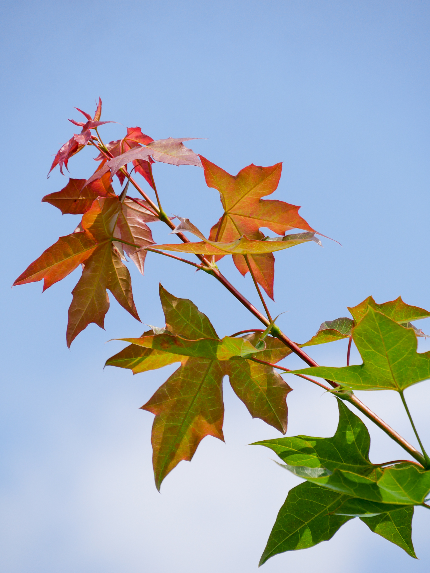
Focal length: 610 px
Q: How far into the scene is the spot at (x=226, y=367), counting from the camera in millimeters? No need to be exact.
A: 339
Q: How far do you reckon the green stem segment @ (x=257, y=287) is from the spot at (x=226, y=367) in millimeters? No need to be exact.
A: 50
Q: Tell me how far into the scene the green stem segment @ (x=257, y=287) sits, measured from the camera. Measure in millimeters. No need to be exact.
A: 323
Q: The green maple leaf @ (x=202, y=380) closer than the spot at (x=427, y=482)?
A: No.
